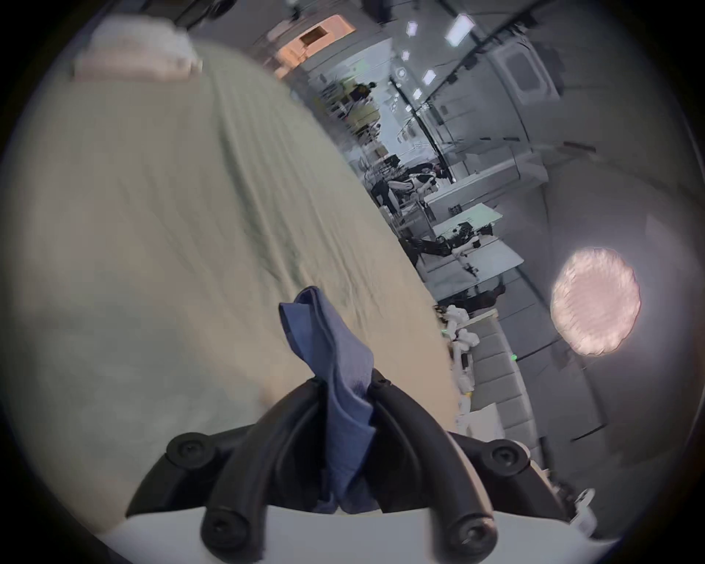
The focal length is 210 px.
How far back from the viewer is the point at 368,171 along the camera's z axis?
4.643m

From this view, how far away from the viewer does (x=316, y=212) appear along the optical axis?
402mm

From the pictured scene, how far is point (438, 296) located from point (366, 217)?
8.847 ft

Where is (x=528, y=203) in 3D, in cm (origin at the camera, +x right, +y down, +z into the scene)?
(616.7, -280.2, 525.9)

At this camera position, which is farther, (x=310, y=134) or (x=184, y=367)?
(x=310, y=134)

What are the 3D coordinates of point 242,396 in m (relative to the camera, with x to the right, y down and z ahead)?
(-0.094, 0.097, 0.145)

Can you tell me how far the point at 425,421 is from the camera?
6.0 centimetres

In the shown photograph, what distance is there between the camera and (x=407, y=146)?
573.3cm

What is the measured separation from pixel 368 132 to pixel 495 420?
7240 mm

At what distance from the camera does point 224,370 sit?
0.467 ft

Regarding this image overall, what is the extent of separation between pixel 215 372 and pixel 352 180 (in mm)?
866

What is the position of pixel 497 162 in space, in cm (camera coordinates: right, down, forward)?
(463.4, -387.4, 490.7)

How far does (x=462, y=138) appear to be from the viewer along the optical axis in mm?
5456

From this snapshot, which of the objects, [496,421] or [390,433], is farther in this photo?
[496,421]

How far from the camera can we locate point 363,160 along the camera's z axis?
481.0 cm

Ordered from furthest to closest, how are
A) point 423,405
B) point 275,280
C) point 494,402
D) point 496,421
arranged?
point 494,402 → point 496,421 → point 423,405 → point 275,280

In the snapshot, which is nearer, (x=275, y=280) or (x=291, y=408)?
(x=291, y=408)

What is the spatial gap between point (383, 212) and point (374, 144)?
3.913m

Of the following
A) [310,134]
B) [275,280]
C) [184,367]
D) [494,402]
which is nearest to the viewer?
[184,367]

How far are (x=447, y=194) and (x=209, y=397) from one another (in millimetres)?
6290

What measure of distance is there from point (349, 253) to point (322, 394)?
39.4 cm

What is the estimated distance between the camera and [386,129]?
17.893 feet

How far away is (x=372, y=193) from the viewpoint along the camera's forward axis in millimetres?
3818
